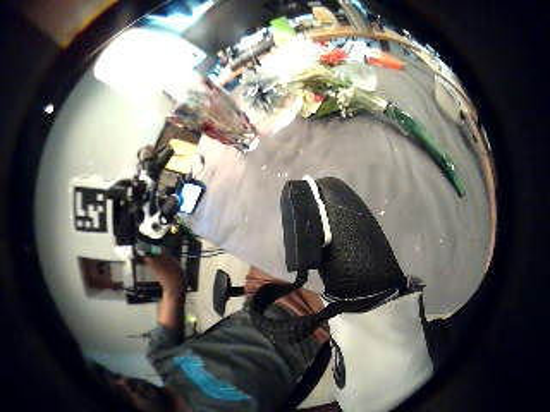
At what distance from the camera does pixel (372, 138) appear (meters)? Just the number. 0.187
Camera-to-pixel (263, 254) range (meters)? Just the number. 0.295
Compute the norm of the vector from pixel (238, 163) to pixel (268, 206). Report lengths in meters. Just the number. 0.206
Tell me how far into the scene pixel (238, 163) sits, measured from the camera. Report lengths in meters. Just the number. 0.412
